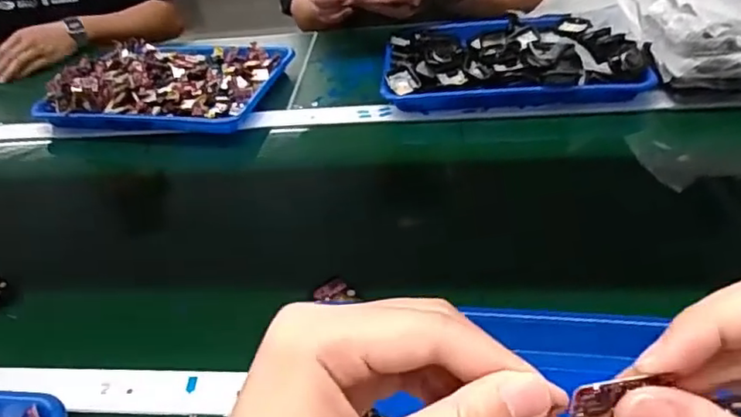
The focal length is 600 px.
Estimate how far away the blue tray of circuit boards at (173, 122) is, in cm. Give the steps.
Endpoints: (40, 99), (264, 99)
Physical size ≈ 32.6 cm
Apparent size = 264 - 40 = 224 px
Depth = focal length * physical size / apparent size = 600 * 32.6 / 224 = 87.3 cm
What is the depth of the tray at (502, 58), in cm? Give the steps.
Endpoints: (383, 70), (650, 54)
Physical size ≈ 35.5 cm
Apparent size = sqrt((650 - 383)^2 + (70 - 54)^2) = 267 px
Depth = focal length * physical size / apparent size = 600 * 35.5 / 267 = 79.8 cm
